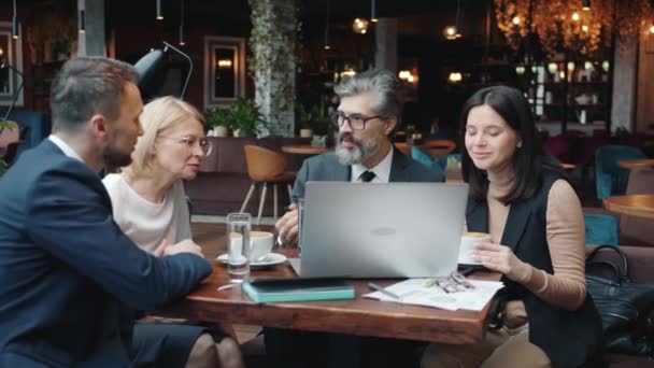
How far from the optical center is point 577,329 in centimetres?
218

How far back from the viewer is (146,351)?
2.17 metres

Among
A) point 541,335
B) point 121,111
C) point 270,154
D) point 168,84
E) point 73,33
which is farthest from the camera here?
point 168,84

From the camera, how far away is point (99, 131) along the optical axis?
1.75 m

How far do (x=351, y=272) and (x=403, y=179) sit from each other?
1.02 m

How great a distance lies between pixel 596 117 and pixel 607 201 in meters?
12.6

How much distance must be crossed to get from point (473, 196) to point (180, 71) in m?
16.7

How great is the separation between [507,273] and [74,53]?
559 inches

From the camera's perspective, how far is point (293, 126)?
33.0 ft

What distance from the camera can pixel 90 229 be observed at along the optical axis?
1.62 m

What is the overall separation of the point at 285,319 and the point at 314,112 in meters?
9.32

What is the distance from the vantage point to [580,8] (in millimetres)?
12602

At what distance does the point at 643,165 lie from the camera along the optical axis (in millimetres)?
7105

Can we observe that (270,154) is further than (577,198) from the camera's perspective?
Yes

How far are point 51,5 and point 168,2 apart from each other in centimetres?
234

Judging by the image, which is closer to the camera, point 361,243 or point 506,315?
point 361,243

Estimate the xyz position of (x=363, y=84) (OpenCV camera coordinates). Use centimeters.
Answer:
(13, -36, 279)

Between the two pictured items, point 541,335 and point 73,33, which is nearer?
point 541,335

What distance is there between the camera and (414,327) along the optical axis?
1.63 metres

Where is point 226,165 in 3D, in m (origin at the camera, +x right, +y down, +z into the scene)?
(-1.20, -0.23, 9.13)

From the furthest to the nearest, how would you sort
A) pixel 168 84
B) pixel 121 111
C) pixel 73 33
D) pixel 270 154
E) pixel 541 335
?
pixel 168 84, pixel 73 33, pixel 270 154, pixel 541 335, pixel 121 111

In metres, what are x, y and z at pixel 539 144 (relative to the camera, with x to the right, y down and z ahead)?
(0.66, -0.12, 2.38)

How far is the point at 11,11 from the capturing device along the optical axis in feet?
54.0
